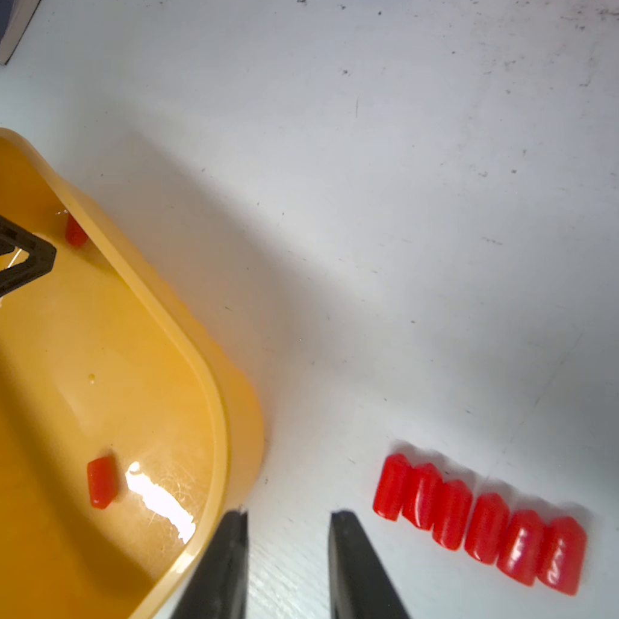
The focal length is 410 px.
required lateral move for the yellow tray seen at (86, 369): left
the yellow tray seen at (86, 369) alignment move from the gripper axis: left 11.8 centimeters and down 5.5 centimeters
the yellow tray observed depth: 24.5 centimeters
